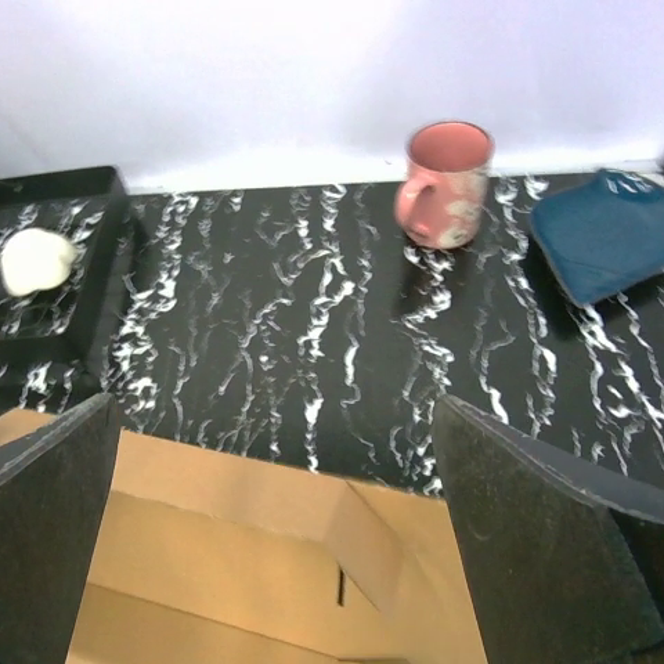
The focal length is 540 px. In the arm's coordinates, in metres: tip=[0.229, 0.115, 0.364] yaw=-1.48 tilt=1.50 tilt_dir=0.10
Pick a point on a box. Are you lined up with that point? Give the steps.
Box: pixel (233, 559)
Going straight down, the gripper lands at: (335, 565)
Gap right in the picture ~ -0.088 m
Gap up in the picture ~ 0.035 m
Picture right, in the arm's axes = (cos(yaw), sin(yaw)) = (cos(-1.48), sin(-1.48)) = (0.091, -0.996)
Picture up, in the arm's axes = (-sin(yaw), cos(yaw)) = (0.996, 0.091)
Move = gap right * picture right + gap up * picture up = -0.088 * (0.091, -0.996) + 0.035 * (0.996, 0.091) = (0.027, 0.091) m
Goal = tip + move = (0.229, 0.115) + (0.027, 0.091) = (0.256, 0.206) m
Distance to move = sqrt(0.027**2 + 0.091**2) = 0.095 m
Lined up (within 0.02 m)? 0.095 >= 0.02, so no
